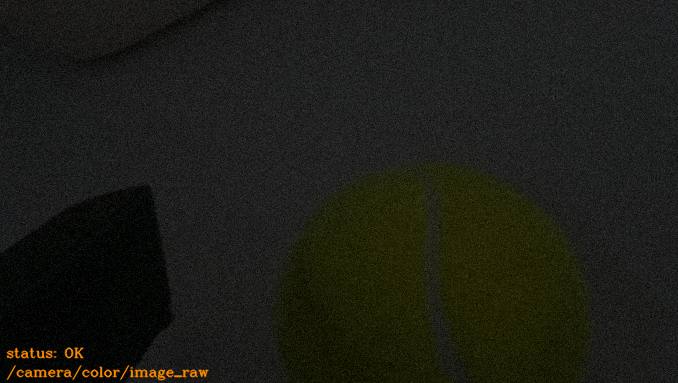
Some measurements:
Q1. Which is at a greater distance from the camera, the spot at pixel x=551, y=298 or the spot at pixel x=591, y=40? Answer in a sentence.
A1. The spot at pixel x=591, y=40 is the more distant one.

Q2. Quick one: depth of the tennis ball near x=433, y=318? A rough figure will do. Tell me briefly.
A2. Estimated at 3 inches.

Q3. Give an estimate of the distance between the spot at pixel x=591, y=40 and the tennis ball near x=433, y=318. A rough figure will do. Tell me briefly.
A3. Around 6 inches.

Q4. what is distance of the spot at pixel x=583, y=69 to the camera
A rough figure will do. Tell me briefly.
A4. Roughly 7 inches from the viewpoint.

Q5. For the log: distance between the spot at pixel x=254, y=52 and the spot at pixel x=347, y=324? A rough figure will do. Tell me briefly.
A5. About 6 inches.

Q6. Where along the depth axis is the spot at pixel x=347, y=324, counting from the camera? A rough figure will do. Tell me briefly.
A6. Around 4 inches.

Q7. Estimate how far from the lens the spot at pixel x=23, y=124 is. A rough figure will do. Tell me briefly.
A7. 9 inches from the camera.

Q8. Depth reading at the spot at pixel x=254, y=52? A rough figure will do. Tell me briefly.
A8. 8 inches, roughly.

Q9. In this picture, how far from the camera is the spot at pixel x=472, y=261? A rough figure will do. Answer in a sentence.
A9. It's roughly 4 inches from the lens.

